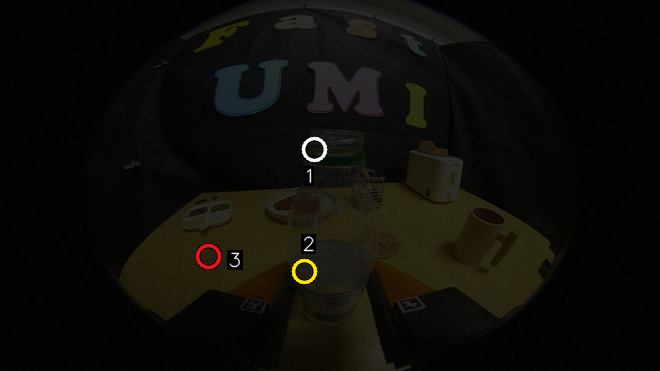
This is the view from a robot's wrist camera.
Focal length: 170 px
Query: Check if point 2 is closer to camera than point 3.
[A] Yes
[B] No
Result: A
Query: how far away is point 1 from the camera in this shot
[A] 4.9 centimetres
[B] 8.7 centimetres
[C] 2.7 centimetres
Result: B
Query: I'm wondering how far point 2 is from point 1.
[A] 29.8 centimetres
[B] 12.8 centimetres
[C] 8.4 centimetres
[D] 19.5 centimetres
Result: C
